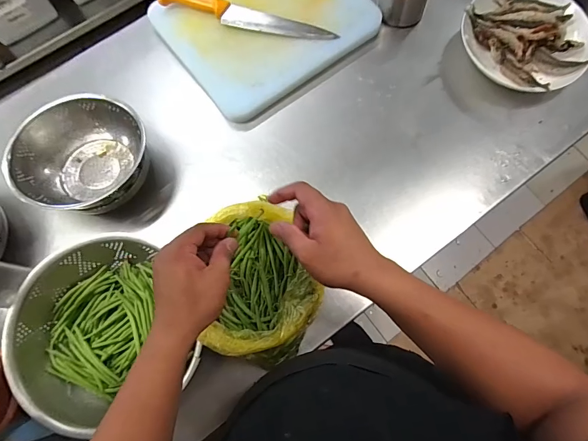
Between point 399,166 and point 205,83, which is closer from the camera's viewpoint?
point 399,166

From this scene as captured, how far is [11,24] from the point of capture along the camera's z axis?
171.6 centimetres

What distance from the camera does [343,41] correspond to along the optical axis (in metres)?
0.772

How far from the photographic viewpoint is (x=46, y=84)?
845 mm

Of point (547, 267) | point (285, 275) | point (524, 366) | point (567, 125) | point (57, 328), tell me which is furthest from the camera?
point (547, 267)

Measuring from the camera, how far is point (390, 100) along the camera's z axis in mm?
766

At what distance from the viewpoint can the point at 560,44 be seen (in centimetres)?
71.6

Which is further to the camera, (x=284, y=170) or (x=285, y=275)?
(x=284, y=170)

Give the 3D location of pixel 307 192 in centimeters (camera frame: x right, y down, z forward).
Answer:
(1.6, -3.1, 41.9)

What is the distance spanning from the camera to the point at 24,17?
1740mm

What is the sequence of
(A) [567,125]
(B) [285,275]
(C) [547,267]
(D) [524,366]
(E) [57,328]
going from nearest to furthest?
(D) [524,366] → (B) [285,275] → (E) [57,328] → (A) [567,125] → (C) [547,267]

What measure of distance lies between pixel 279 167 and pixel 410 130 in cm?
27.0

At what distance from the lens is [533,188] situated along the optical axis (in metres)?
1.512

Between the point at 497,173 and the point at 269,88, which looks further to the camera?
the point at 269,88

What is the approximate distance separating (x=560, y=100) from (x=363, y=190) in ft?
1.412

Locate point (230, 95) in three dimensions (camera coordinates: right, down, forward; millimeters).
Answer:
(-124, -249, 778)

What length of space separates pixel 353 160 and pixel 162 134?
0.388 meters

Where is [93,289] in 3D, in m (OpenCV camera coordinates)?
(-0.342, 0.122, 0.652)

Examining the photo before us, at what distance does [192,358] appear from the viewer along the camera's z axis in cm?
55.4

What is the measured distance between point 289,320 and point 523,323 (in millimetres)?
1298

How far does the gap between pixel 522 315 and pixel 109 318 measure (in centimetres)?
145.2

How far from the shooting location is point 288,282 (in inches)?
21.55

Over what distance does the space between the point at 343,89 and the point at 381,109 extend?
9.0 cm
